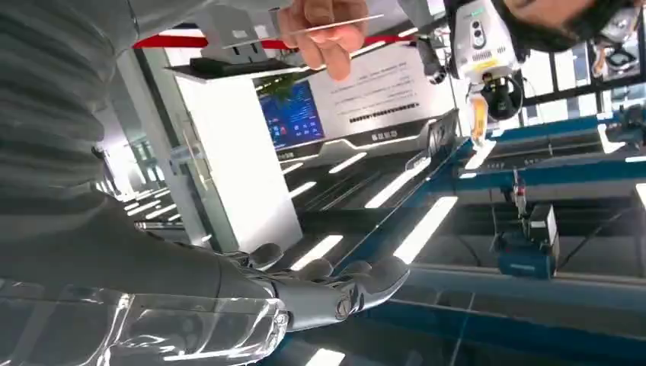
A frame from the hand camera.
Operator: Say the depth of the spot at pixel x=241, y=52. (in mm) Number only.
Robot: 1226
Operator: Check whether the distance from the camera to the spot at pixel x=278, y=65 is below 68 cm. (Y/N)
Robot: N
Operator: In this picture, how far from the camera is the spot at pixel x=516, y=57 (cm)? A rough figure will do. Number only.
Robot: 140
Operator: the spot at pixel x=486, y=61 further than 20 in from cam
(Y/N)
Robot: Y
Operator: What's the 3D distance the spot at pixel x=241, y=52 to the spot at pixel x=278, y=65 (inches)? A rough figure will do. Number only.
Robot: 6
